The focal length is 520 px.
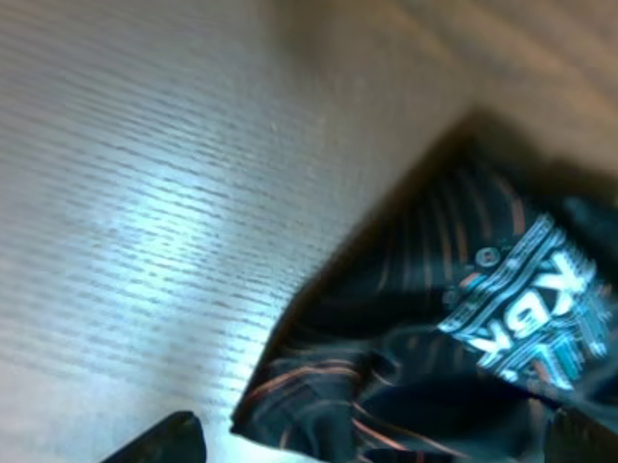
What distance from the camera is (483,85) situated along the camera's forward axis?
19.8 cm

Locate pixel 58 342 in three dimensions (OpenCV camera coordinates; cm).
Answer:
(-10.4, 4.7, 23.1)

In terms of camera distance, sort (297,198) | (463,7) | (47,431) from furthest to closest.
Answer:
(47,431) → (297,198) → (463,7)

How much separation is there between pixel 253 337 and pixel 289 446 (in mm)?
52

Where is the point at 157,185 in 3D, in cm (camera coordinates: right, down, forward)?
(-5.7, -1.7, 20.8)

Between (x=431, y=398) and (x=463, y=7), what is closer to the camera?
(x=463, y=7)

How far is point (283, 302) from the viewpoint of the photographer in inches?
9.04

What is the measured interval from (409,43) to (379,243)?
0.259 feet

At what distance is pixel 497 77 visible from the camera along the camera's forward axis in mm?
197

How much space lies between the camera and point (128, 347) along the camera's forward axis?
23.4 cm

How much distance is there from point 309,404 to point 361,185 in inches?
3.82

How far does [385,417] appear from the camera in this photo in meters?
0.217

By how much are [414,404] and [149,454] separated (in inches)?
6.41

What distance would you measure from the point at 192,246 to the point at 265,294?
0.037 meters

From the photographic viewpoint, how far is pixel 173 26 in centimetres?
18.7

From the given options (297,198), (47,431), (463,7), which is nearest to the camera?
(463,7)

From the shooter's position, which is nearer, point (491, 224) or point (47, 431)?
point (491, 224)

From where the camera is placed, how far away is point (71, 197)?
0.682 feet

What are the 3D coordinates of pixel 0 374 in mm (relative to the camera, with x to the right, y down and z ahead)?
(-130, 61, 236)

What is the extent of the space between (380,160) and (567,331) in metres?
0.109

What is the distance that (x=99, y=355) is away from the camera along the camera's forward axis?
0.770 ft

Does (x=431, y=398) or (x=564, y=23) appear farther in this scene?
(x=431, y=398)

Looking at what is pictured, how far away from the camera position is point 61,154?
0.662 feet
